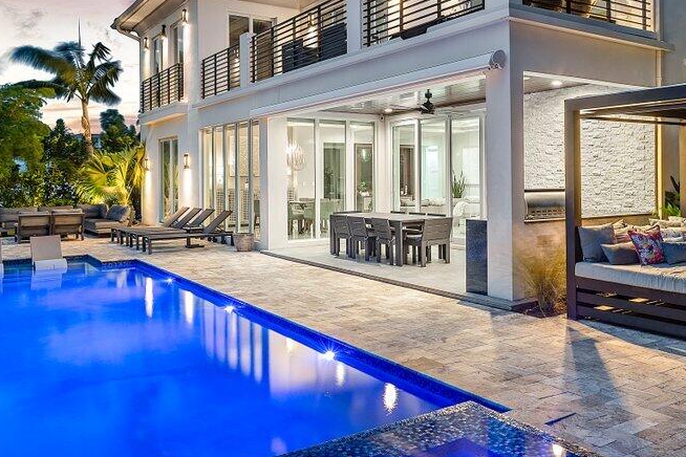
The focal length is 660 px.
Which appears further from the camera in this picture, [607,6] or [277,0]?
[277,0]

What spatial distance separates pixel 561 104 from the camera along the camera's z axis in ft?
38.3

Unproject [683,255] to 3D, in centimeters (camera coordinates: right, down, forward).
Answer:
(398, 32, 741)

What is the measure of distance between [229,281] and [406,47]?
16.3 ft

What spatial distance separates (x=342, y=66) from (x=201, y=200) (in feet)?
28.7

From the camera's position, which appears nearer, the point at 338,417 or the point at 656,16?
the point at 338,417

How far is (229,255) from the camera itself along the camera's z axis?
51.3ft

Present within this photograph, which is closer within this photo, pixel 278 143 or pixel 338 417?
pixel 338 417

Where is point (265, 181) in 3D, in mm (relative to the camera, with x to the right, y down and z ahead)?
(-1736, -1121, 15650)

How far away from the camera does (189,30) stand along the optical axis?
19.1 metres

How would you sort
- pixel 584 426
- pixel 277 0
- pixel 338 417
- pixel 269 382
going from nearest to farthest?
pixel 584 426 < pixel 338 417 < pixel 269 382 < pixel 277 0

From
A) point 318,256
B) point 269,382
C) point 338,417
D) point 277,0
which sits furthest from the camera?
point 277,0

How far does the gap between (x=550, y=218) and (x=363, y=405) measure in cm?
437

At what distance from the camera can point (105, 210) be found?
2325 cm

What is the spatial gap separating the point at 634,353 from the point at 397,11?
9496 mm

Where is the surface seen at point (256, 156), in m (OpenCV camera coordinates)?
(-2.08, -1.81, 16.58)

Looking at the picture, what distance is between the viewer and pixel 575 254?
7.82m

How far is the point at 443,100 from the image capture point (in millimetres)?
14094

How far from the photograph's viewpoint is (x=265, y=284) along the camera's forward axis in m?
11.4

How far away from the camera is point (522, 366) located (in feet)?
20.0

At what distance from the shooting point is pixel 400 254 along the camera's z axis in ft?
40.1

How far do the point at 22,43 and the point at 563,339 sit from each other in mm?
6515

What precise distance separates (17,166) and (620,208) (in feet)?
68.3
